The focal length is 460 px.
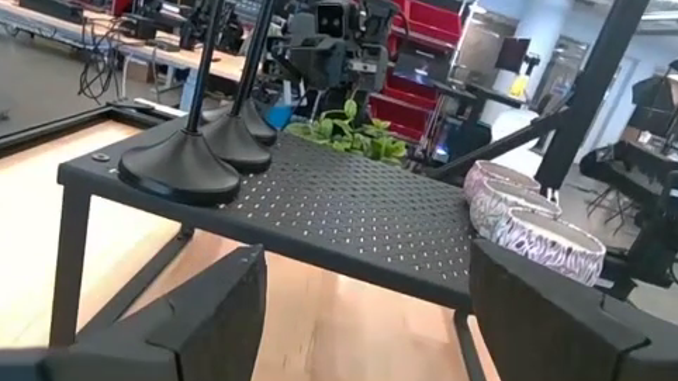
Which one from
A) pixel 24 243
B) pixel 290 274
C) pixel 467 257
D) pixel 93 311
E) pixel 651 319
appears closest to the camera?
pixel 651 319

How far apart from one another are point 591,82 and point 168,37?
200.2 centimetres

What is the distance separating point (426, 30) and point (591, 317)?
4.173 metres

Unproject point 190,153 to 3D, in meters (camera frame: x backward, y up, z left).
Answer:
(-0.257, 0.021, 0.084)

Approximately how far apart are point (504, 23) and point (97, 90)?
325.8cm

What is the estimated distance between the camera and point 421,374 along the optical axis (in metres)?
0.387

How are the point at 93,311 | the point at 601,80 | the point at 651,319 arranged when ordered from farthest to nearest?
the point at 601,80 → the point at 93,311 → the point at 651,319

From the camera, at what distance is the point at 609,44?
68.0cm

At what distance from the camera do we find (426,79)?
12.408 feet

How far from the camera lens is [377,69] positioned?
0.551 meters

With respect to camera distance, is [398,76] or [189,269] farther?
[398,76]

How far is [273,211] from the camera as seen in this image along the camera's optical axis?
264 mm

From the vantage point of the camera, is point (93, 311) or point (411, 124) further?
point (411, 124)

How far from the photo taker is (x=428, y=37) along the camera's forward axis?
3.937 metres

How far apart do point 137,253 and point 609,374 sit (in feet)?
1.386

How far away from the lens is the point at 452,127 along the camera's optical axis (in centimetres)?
392.5

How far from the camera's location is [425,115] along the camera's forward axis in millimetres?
3908

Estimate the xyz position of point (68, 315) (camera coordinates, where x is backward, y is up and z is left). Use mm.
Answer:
(-271, -76, 164)

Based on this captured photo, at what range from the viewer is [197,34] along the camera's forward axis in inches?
87.91

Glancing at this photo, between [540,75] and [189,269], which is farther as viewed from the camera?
[540,75]

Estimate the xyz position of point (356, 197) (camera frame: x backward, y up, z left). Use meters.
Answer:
(-0.329, -0.005, -0.013)

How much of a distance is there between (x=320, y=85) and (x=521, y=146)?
1.333 ft

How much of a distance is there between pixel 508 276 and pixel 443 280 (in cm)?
17.0
